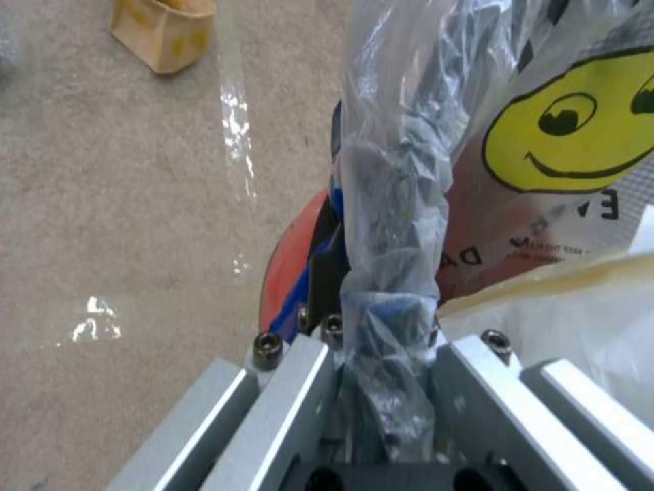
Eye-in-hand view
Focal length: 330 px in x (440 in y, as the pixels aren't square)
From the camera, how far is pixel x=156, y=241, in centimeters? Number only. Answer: 44.7
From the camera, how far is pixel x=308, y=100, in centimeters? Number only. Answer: 62.1
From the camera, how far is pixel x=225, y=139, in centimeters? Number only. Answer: 53.3
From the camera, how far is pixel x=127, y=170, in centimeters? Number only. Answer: 46.2
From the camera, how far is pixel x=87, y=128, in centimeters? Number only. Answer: 46.1
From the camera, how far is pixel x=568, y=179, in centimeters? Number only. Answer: 15.6
